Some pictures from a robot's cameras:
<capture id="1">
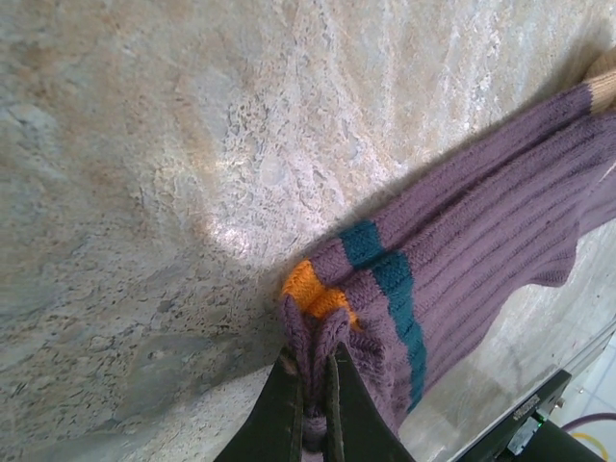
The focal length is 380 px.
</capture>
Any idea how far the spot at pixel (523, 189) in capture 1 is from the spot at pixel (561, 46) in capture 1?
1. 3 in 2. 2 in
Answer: 2.
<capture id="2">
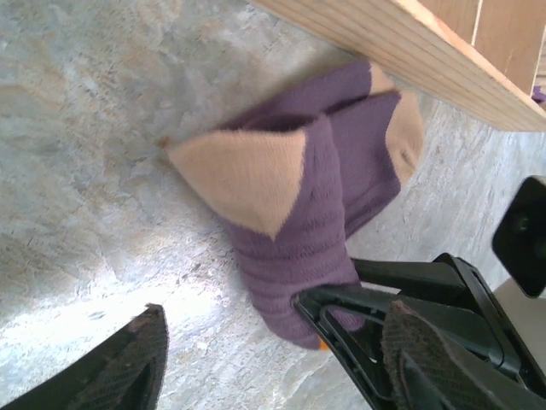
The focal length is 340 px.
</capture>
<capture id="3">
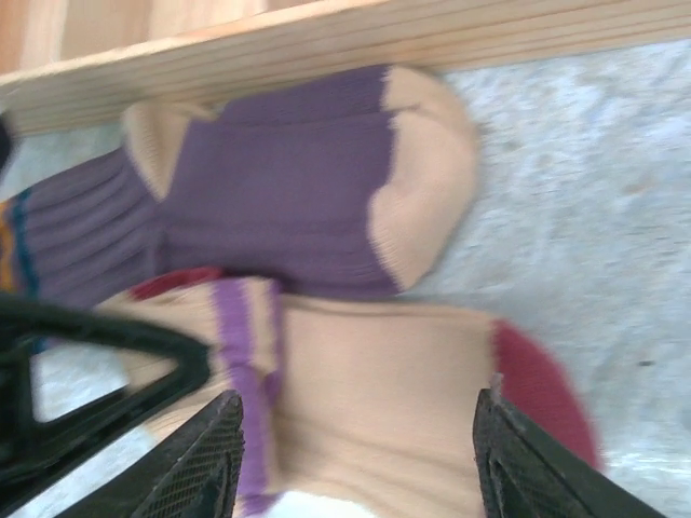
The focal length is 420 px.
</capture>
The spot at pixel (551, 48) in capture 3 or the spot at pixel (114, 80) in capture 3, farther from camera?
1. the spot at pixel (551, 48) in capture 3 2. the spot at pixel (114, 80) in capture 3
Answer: 2.
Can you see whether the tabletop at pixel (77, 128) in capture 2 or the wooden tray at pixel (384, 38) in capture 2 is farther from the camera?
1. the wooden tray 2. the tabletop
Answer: 1.
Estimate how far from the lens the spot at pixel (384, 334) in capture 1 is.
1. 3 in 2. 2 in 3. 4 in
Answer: 3.
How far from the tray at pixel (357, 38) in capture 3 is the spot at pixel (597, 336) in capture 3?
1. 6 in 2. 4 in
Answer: 1.
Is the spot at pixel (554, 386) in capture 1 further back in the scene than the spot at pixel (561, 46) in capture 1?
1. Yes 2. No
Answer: 1.
